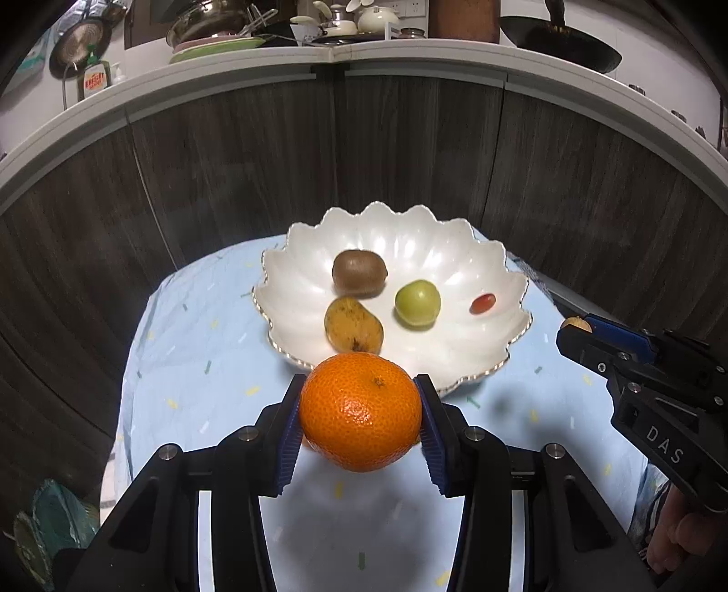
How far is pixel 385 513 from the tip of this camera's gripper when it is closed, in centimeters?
13.1

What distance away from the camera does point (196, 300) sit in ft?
1.094

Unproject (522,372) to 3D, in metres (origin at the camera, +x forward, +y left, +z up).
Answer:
(0.254, -0.171, -0.067)

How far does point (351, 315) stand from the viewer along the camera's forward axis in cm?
26.2

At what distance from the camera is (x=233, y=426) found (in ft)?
0.723

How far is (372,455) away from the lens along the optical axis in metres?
0.082

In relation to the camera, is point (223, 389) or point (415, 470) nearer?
point (415, 470)

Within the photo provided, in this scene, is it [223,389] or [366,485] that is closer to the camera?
[366,485]

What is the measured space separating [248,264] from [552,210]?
49.7cm

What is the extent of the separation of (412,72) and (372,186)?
0.288m

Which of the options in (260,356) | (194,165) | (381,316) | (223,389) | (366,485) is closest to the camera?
(366,485)

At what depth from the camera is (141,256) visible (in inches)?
14.73

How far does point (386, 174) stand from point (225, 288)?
413 mm

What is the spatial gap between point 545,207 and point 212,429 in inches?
21.69

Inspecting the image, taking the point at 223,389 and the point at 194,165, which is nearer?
the point at 223,389

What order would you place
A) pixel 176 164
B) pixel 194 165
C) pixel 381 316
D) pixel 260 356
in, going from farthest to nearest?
pixel 194 165 → pixel 176 164 → pixel 381 316 → pixel 260 356

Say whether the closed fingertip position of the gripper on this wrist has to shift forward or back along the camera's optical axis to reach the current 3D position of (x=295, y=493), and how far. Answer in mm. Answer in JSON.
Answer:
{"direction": "forward", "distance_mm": 53}

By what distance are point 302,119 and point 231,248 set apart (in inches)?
12.79

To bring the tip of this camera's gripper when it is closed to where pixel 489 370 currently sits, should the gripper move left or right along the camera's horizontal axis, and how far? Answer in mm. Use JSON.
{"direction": "right", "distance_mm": 96}

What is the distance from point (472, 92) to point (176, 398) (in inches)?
23.36

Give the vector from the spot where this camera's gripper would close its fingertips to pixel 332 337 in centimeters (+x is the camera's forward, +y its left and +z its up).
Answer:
(13.1, 2.6, 0.8)

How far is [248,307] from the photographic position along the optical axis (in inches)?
12.89

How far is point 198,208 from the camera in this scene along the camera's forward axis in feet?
1.401

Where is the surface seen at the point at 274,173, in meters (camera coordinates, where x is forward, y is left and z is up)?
(0.517, 0.179, 0.283)

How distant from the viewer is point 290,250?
319mm

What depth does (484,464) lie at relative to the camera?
61 millimetres

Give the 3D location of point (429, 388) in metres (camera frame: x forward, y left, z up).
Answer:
(0.104, -0.027, -0.031)
